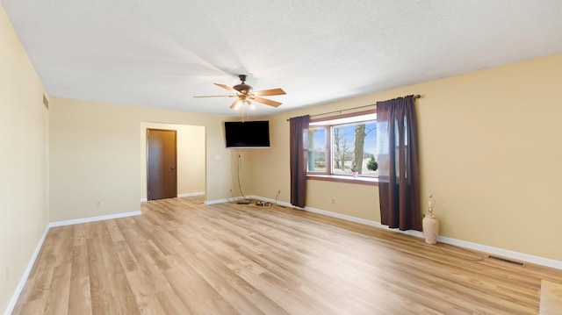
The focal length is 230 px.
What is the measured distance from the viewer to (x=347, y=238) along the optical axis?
3674 mm

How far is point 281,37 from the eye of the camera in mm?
2223

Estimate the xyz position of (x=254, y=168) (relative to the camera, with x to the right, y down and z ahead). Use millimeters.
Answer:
(-841, 331, 7301)

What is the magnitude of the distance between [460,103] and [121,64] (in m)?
4.55

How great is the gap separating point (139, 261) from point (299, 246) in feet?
6.82

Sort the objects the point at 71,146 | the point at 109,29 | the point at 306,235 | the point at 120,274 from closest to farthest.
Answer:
the point at 109,29, the point at 120,274, the point at 306,235, the point at 71,146

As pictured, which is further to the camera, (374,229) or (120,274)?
(374,229)

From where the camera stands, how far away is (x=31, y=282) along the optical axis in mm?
2410

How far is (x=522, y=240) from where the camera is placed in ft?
9.35

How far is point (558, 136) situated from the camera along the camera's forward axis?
2645 mm

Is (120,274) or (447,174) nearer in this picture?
(120,274)

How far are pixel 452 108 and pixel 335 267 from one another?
280 centimetres

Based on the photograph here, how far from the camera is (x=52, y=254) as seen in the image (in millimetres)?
3123

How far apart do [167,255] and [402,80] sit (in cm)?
416

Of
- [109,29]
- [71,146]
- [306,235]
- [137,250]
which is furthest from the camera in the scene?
[71,146]

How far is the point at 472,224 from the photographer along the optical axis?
10.6ft

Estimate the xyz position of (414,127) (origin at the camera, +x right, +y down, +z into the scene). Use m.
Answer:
(2.14, -0.48, 3.71)

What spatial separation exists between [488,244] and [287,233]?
109 inches

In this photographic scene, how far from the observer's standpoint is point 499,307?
1.96 metres

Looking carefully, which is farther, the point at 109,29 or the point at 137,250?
the point at 137,250

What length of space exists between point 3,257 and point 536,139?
17.9 feet

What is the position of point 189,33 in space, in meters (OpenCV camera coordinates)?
(-0.84, -1.14, 2.13)

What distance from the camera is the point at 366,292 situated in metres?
2.21
